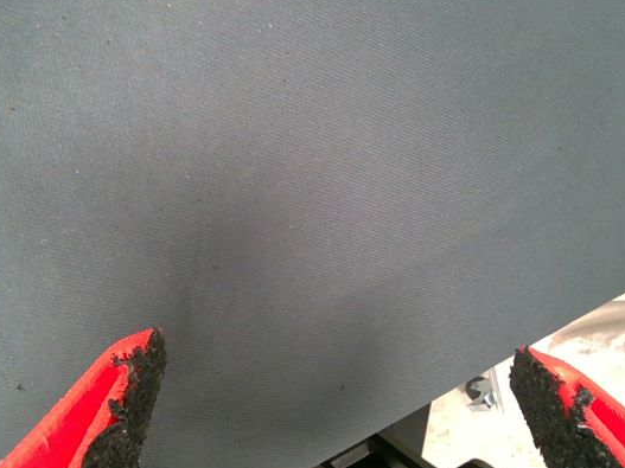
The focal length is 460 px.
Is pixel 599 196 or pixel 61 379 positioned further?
pixel 599 196

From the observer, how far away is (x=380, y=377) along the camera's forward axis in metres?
0.187

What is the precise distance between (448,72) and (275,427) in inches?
5.92

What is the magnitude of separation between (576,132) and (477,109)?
55 mm

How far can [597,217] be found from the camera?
218mm

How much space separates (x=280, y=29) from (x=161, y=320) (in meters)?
0.104

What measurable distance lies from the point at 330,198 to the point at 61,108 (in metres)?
0.091

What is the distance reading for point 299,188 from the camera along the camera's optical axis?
0.163 meters

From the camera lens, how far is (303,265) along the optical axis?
0.550ft

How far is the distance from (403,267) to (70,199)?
121 mm

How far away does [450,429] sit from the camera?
1.284 meters

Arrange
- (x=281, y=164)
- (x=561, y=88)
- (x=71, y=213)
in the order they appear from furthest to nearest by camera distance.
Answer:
(x=561, y=88) → (x=281, y=164) → (x=71, y=213)

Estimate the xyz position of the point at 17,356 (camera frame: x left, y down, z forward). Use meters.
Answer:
(0.091, 0.038, 0.137)

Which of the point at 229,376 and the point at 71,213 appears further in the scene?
the point at 229,376

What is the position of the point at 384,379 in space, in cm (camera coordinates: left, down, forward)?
(-2.9, 6.0, 18.8)

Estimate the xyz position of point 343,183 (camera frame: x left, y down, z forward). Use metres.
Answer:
(-0.011, -0.018, 0.169)

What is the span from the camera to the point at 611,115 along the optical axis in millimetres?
213

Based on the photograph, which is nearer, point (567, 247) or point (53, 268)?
point (53, 268)

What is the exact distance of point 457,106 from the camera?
0.182 meters

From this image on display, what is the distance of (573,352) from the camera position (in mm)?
1216

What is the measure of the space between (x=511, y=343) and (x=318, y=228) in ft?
0.362

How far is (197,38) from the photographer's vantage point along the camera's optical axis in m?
0.143

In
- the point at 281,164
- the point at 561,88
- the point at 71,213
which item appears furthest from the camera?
the point at 561,88
